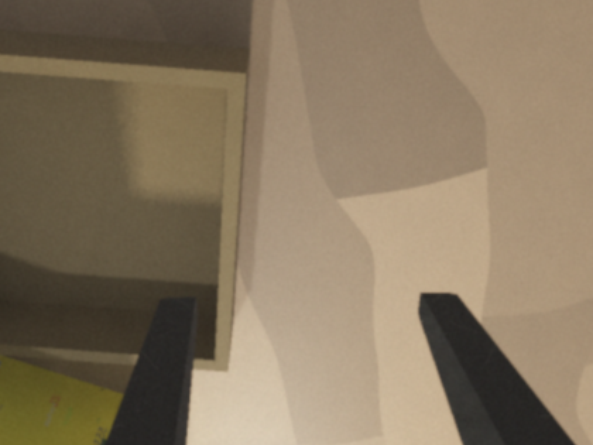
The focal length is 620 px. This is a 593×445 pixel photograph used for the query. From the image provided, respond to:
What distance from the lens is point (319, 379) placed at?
0.763ft

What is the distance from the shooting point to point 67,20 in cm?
16.5

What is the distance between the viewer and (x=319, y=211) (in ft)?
0.647

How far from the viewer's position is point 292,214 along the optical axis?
19.8 centimetres

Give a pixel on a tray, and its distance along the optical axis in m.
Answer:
(65,187), 0.188 m

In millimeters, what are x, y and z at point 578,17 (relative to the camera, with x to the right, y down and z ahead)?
(77, -56, 169)

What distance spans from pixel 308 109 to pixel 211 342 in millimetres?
82

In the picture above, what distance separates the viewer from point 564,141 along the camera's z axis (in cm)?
18.7

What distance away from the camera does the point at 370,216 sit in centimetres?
19.9

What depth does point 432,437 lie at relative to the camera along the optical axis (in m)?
0.248

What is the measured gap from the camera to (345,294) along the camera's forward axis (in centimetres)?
21.4

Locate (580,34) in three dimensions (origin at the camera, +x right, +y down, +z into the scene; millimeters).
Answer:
(78, -52, 171)
